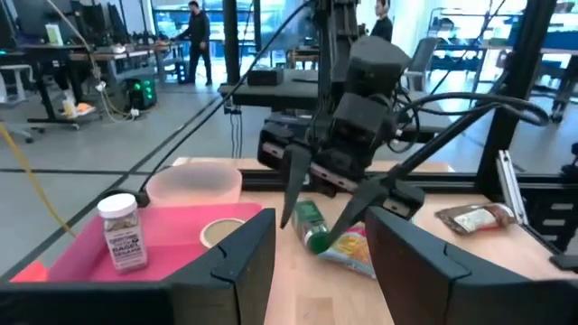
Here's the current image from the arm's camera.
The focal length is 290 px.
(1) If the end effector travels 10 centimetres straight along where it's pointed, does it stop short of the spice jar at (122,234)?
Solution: yes
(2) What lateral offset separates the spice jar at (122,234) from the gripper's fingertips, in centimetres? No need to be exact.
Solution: left: 24
